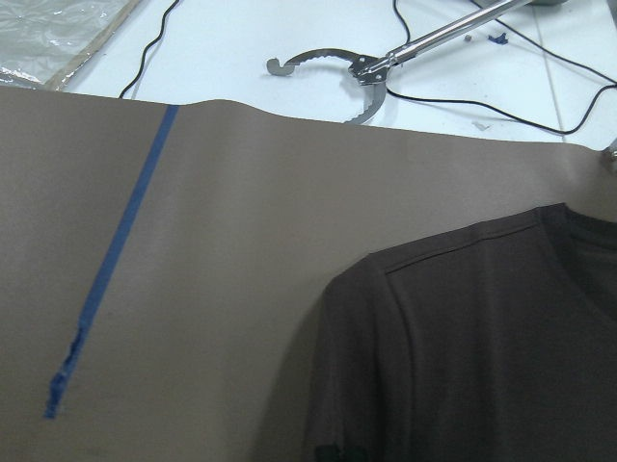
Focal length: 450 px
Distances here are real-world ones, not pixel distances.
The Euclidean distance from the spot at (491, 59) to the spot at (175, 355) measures 54.4 cm.
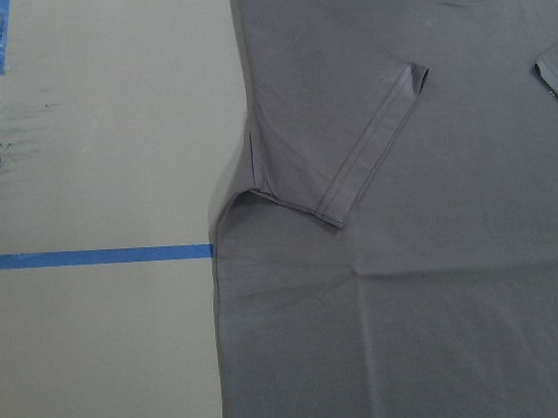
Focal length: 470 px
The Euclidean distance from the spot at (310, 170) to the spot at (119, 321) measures 18.1 cm.
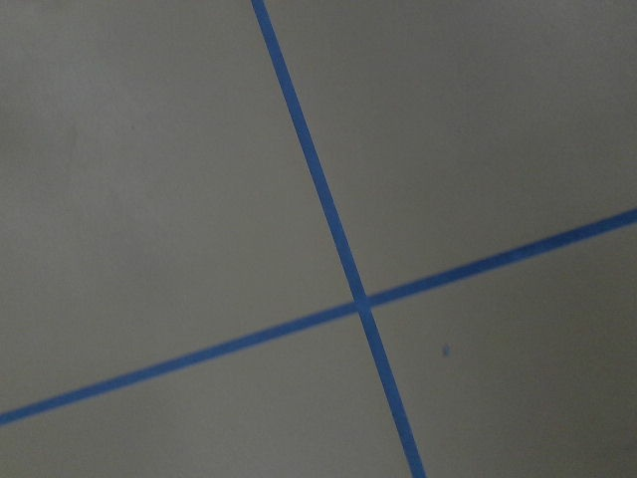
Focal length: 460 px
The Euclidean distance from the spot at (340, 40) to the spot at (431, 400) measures 29.2 cm.
